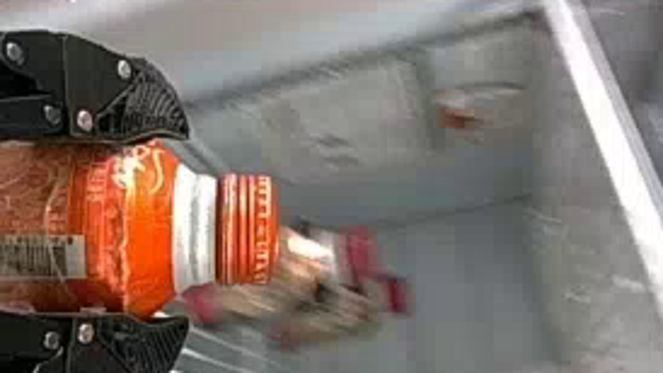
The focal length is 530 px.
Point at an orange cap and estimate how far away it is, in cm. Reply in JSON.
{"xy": [250, 216], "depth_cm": 16.3}
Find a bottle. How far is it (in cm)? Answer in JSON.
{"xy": [68, 228], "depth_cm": 13.8}
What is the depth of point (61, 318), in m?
0.123
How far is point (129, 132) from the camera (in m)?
0.151
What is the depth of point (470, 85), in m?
0.424
